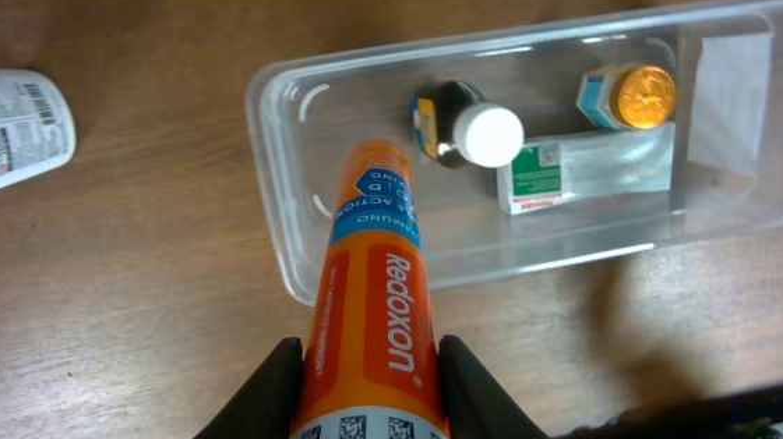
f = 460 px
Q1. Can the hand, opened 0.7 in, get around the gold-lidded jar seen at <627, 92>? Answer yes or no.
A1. No.

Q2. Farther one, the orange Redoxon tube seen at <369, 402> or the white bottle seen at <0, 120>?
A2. white bottle

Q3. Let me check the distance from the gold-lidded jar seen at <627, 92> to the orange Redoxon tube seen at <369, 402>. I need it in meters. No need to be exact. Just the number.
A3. 0.28

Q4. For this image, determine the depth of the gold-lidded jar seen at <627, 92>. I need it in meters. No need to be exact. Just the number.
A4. 0.28

